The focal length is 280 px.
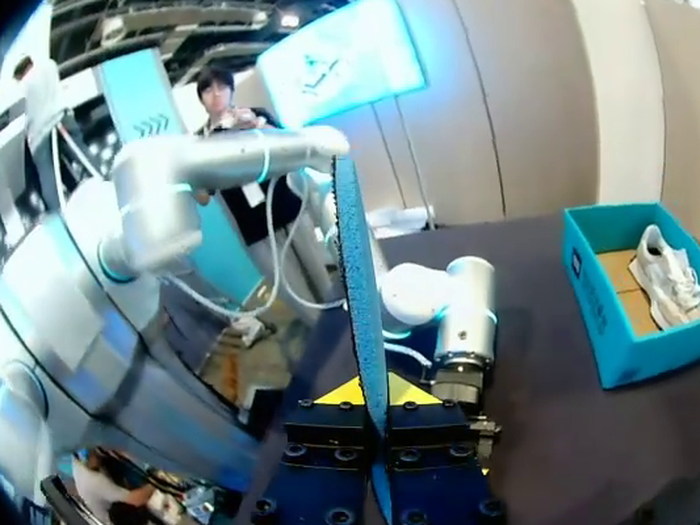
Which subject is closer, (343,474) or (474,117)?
(343,474)

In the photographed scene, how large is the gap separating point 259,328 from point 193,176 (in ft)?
6.142

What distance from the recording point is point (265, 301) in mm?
2435

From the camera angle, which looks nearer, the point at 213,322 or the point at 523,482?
the point at 523,482

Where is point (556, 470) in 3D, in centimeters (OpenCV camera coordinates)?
(28.7, 30.1, 22.6)

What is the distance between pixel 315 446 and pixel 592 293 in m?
0.518

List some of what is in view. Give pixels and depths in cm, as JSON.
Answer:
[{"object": "slim blue strip", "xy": [355, 280], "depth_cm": 8.3}]

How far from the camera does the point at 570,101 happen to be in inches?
36.13

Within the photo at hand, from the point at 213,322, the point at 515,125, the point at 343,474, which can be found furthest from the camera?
the point at 213,322

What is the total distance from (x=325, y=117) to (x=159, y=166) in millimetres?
1549

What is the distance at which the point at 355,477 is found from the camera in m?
0.059

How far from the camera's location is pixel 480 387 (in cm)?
30.9

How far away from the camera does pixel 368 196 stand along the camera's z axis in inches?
91.47

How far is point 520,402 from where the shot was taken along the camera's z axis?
1.136 ft

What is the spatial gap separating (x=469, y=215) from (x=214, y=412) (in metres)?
2.001

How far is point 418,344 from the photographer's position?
527 millimetres

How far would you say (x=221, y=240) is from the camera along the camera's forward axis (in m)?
2.428

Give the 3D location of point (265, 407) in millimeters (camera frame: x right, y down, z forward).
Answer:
(-392, 640, 1078)
